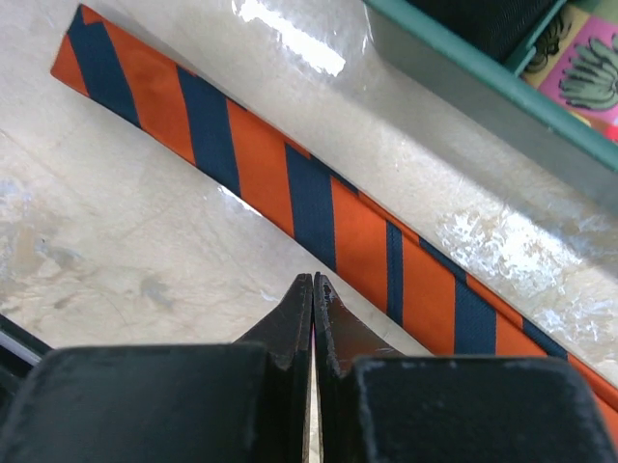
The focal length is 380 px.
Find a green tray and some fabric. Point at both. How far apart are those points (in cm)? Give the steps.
Green tray: at (404, 24), depth ~ 8.7 cm
Fabric: at (438, 303), depth ~ 17.6 cm
Difference across the image ~ 8.8 cm
Depth difference = 17.6 - 8.7 = 8.9 cm
Total distance = sqrt(difference across the image**2 + depth difference**2) = sqrt(8.8**2 + 8.9**2) = 12.5 cm
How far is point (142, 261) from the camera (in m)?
0.203
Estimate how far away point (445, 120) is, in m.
0.168
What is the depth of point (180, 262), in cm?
20.0
